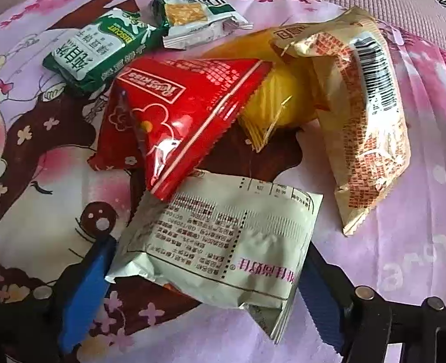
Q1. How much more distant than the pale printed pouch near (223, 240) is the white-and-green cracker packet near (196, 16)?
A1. Around 2.9 in.

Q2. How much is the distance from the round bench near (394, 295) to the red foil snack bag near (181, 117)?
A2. Around 5.0 in.

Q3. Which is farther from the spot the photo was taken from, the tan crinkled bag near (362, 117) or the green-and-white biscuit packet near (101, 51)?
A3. The green-and-white biscuit packet.

